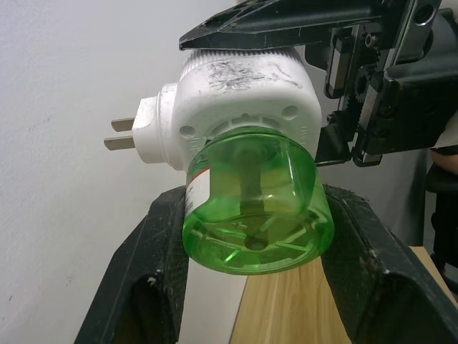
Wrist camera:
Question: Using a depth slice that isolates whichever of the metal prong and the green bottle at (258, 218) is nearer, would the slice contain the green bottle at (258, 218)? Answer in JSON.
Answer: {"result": "yes"}

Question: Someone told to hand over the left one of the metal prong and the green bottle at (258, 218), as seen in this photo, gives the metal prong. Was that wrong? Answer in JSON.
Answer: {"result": "no"}

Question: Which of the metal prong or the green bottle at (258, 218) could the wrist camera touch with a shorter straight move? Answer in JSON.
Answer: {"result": "the green bottle"}

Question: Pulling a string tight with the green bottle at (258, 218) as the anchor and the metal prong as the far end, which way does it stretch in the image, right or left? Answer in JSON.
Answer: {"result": "left"}

